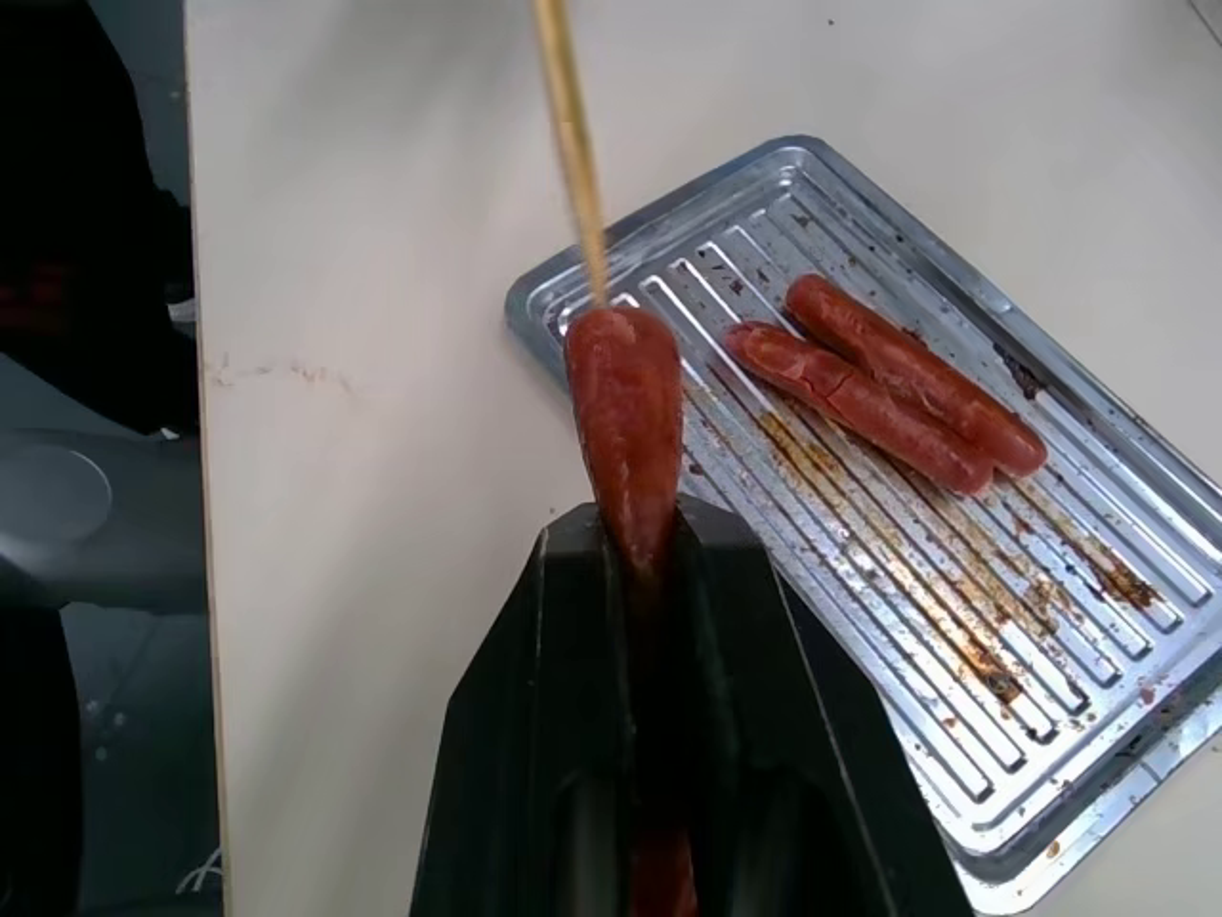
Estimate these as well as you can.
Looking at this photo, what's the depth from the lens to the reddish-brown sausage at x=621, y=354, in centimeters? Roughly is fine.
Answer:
about 9 centimeters
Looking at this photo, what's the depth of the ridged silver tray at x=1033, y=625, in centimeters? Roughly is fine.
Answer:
about 22 centimeters
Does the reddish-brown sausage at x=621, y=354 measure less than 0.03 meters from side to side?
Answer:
yes
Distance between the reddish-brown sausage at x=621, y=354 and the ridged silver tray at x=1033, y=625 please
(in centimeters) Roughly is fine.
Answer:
about 18 centimeters
